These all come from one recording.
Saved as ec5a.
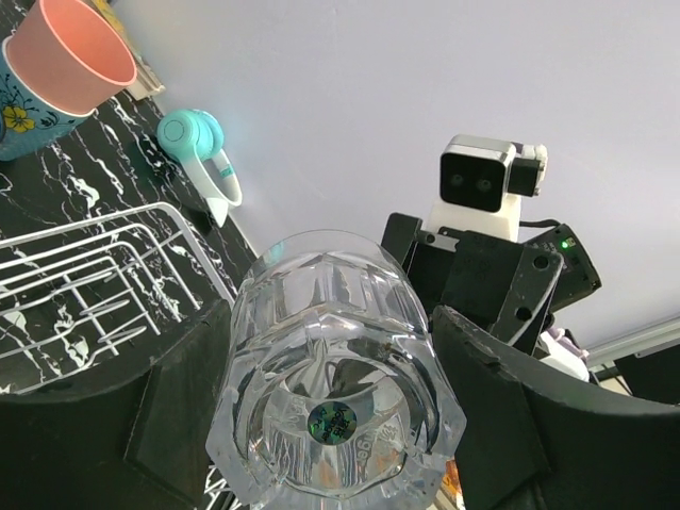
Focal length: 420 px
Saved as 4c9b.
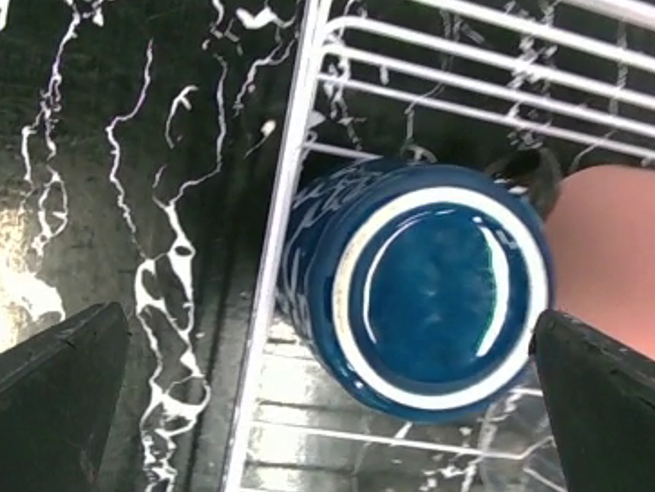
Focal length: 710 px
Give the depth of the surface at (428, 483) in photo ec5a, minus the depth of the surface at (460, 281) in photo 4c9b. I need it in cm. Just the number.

-11

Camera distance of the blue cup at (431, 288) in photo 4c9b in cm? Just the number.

22

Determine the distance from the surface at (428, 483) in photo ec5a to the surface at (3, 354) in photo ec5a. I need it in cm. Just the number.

37

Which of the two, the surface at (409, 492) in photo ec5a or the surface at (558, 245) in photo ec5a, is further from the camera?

surface at (558, 245) in photo ec5a

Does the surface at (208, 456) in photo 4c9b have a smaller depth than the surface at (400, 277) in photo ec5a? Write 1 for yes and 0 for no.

0

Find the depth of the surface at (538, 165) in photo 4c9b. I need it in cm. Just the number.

30

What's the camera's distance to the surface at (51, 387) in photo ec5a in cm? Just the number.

7

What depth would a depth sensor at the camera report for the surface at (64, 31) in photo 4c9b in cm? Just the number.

29

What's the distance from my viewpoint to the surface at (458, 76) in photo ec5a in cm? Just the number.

70

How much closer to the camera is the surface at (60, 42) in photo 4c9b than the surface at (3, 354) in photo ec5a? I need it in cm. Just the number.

4

